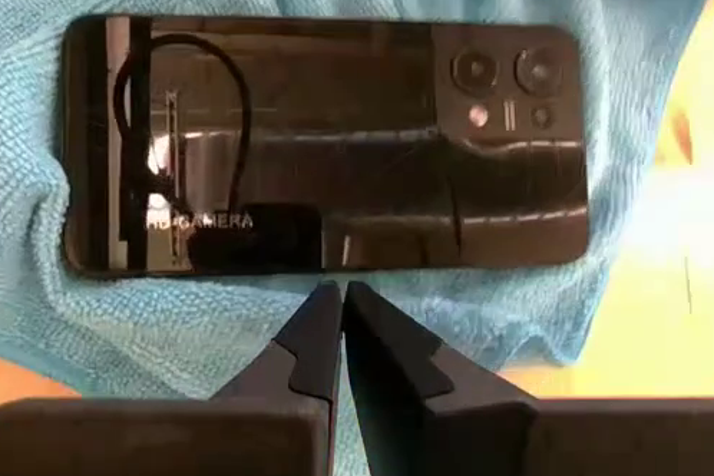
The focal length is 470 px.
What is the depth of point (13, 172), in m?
0.118
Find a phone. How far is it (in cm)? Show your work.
Location: (290, 144)
Endpoints: (60, 147), (582, 136)
Apparent size = √((582 − 60)² + (147 − 136)²) = 522 px
True size ≈ 14.9 cm
Distance = focal length × true size / apparent size = 470 × 14.9 / 522 = 13.4 cm
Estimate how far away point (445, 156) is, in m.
0.132
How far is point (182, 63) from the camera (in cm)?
12.5
